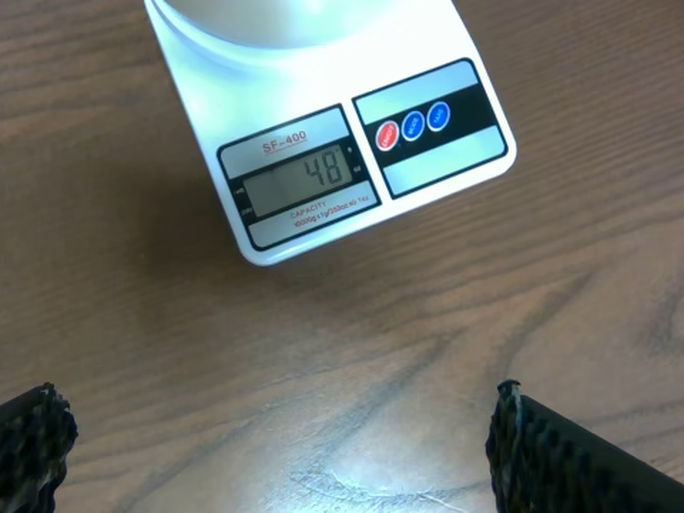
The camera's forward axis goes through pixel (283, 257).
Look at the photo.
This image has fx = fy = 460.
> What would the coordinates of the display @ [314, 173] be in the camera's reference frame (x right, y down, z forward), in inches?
[0.6, -1.6, 9.0]
